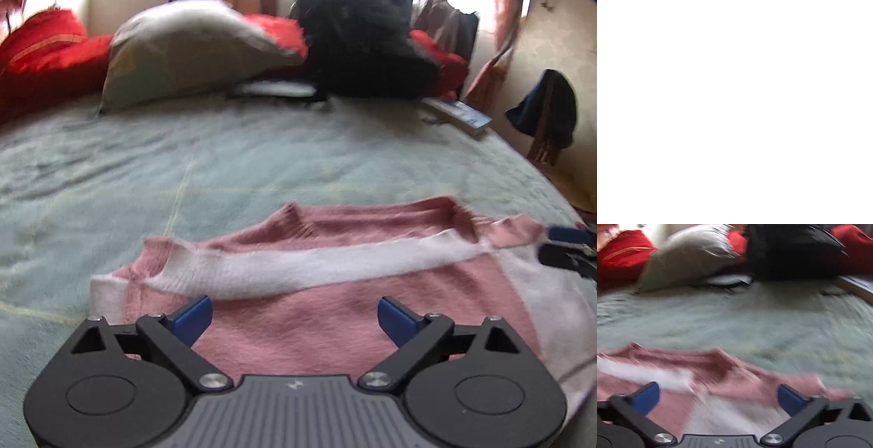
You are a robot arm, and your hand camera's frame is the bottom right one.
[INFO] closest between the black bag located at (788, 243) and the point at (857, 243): The black bag located at (788, 243).
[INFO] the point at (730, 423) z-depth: 7 in.
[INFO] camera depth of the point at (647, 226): 72 in.
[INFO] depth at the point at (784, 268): 22 in.
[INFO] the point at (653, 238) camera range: 79 in.
